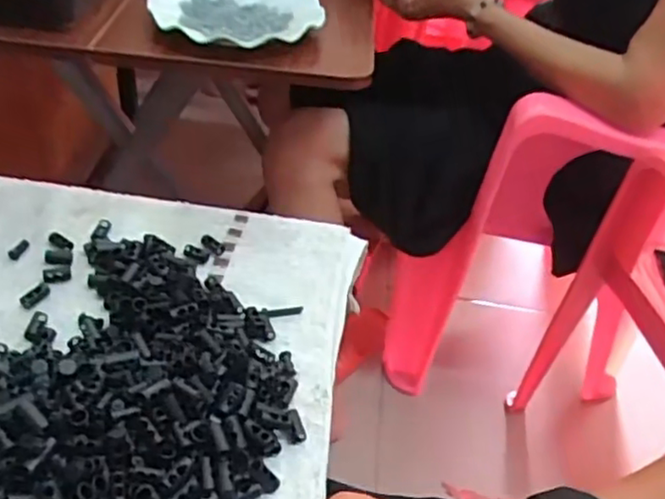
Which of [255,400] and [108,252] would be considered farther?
[108,252]

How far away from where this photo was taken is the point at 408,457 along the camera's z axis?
1084mm

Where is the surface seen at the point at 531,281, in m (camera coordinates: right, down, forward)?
(0.369, 0.060, 1.257)

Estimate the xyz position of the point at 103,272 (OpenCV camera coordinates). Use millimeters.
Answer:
(-153, 15, 447)

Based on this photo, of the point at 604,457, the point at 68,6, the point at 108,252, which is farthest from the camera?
the point at 604,457

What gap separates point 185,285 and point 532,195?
0.515 metres

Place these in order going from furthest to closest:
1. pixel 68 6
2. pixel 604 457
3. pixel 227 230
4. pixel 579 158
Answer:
1. pixel 604 457
2. pixel 579 158
3. pixel 68 6
4. pixel 227 230

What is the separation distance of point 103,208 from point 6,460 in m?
0.241

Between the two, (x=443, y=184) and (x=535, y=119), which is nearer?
(x=535, y=119)

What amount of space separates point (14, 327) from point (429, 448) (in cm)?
81.1

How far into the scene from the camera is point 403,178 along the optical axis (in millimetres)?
867

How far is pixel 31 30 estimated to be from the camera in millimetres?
667

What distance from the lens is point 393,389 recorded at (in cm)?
106.9

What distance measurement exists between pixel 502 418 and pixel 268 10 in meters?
0.723

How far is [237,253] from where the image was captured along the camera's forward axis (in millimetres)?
494

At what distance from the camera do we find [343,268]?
0.499 m

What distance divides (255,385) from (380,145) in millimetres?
507

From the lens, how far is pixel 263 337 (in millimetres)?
426

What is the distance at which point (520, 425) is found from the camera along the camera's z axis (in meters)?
1.043

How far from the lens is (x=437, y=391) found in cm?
108.0

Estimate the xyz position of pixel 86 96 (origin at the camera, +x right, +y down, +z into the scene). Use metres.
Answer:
(-0.300, -0.187, 0.812)

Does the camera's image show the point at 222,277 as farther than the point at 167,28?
No

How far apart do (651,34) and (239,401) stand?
568mm
